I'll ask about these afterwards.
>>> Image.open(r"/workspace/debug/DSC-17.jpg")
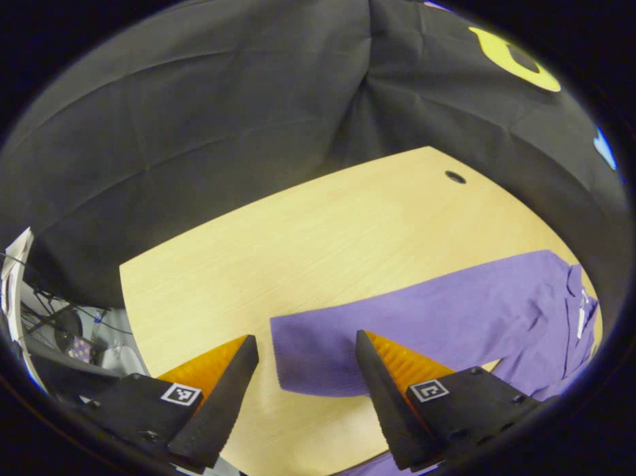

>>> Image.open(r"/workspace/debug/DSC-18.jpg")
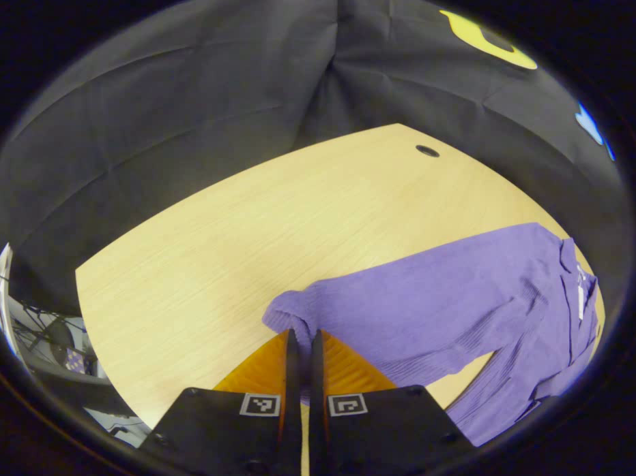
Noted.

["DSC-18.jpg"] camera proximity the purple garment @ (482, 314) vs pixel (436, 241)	the purple garment @ (482, 314)
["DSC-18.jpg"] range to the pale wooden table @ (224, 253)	8 inches
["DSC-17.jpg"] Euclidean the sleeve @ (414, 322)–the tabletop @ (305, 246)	6 inches
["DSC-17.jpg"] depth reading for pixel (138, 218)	25 inches
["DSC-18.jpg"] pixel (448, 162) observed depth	15 inches
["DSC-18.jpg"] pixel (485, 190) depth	13 inches
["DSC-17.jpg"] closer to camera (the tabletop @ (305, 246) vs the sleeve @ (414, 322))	the sleeve
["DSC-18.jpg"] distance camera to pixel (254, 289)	7 inches
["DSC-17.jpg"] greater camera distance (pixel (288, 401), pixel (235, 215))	pixel (235, 215)
